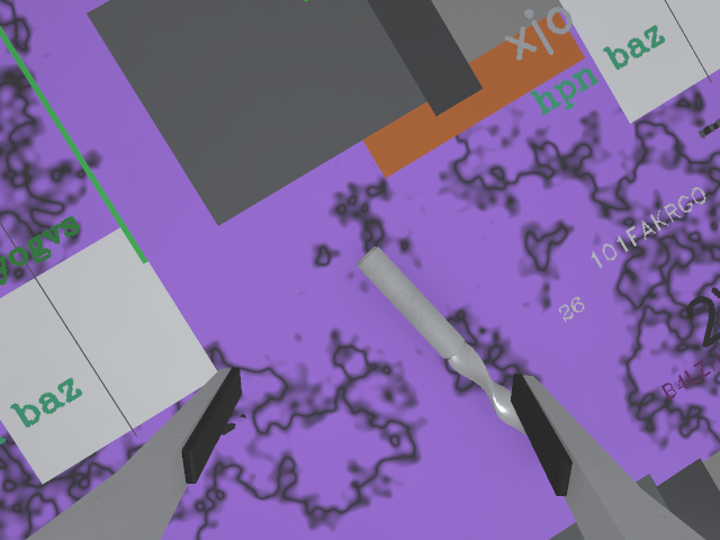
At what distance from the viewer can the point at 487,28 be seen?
166 mm

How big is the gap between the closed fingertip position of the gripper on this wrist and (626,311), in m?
0.107

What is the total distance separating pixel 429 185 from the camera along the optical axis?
165 mm

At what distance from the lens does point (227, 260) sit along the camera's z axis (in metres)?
0.161

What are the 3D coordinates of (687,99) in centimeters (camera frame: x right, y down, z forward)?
(12.5, -6.5, 17.1)

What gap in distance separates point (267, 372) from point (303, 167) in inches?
2.98

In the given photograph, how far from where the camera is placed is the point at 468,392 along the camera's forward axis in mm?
167

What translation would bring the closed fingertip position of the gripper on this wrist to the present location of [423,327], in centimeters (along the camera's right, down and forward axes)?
(1.8, -1.2, 2.8)

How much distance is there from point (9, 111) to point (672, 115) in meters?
0.242

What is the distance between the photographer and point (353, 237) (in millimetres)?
164

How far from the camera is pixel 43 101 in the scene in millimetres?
157

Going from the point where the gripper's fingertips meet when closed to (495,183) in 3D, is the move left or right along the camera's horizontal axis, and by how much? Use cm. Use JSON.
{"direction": "right", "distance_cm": 4.6}

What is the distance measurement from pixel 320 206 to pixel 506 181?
2.76 inches

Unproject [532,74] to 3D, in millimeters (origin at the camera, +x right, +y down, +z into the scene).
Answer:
(65, -73, 167)

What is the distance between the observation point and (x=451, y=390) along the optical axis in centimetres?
16.6

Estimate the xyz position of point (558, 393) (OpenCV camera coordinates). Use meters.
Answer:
(0.075, 0.046, 0.169)

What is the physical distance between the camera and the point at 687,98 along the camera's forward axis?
171 mm

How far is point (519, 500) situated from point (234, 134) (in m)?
0.171

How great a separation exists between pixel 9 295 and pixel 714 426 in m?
0.265

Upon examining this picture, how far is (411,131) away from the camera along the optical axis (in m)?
0.165

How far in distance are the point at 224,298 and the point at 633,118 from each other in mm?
167
